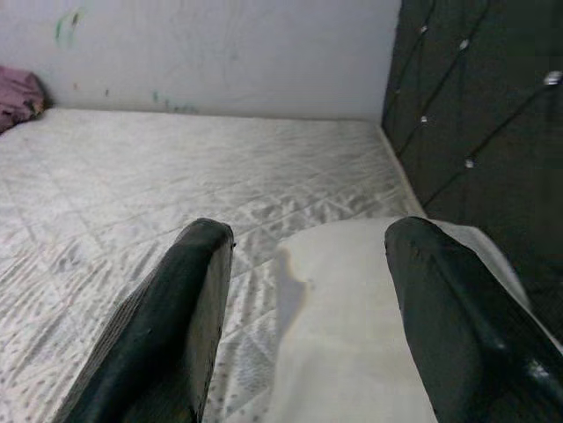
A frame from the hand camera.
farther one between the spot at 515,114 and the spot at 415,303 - the spot at 515,114
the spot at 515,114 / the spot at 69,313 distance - 0.717 m
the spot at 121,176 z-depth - 0.920 m
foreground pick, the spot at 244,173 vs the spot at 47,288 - the spot at 47,288
